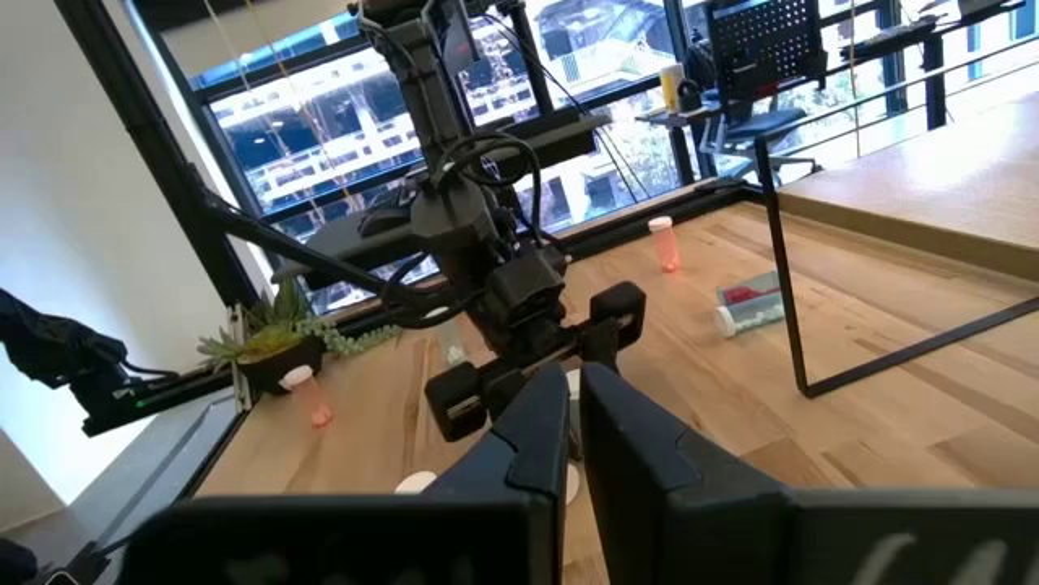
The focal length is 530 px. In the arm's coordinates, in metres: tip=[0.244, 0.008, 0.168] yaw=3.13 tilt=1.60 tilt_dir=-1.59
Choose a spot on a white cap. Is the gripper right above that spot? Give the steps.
White cap: pixel (723, 317)
Going straight down, the gripper lands: below the picture
Offset right in the picture ≈ 0.114 m
Offset up in the picture ≈ 0.329 m
Picture right, in the arm's axes = (cos(yaw), sin(yaw)) = (cos(3.13), sin(3.13)) = (-1.000, 0.012)
Picture up, in the arm's axes = (-sin(yaw), cos(yaw)) = (-0.012, -1.000)
Move = offset right × picture right + offset up × picture up = 0.114 × (-1.000, 0.012) + 0.329 × (-0.012, -1.000) = (-0.118, -0.328) m
New position = tip + move = (0.244, 0.008) + (-0.118, -0.328) = (0.126, -0.320) m
Length of the move = √((-0.118)² + (-0.328)²) = 0.349 m
Lined up (within 0.02 m)? 0.349 ≥ 0.02, so no
